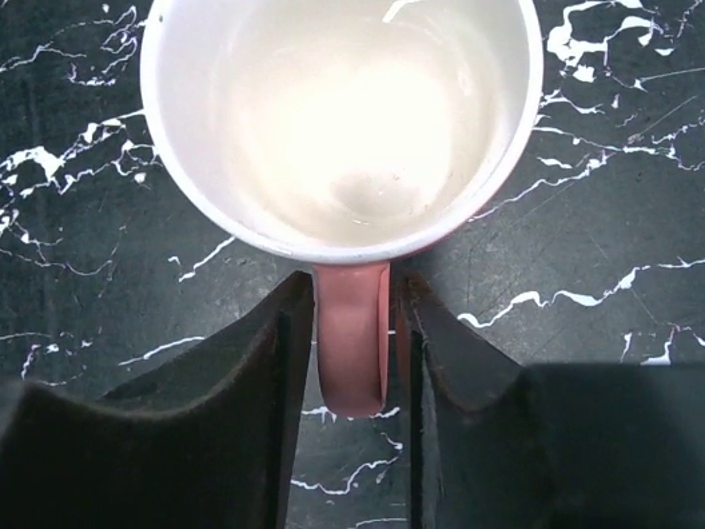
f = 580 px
How far forward, along the gripper's axis, is the pale pinkish cup @ x=342, y=67 from the tips of the jaws?
(1) 0.07 metres
(2) 0.13 metres
(3) 0.04 metres
Answer: 3
